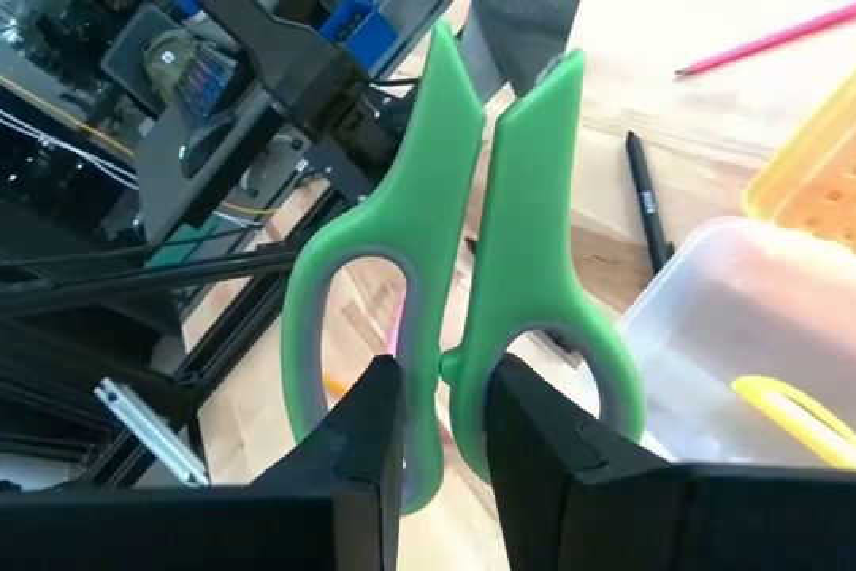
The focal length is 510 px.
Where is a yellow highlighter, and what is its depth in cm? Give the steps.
Position in the image: (798, 413)
Edge pixels: (799, 440), (825, 407)
Apparent span = √((825 − 799)² + (440 − 407)²) = 42 px
True span ≈ 1.9 cm
Depth = focal length × true span ÷ apparent span = 510 × 1.9 ÷ 42 = 23.1 cm
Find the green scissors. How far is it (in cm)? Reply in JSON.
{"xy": [403, 227], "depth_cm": 8.9}
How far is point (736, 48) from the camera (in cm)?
35.0
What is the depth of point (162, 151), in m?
1.046
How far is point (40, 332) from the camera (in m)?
0.477
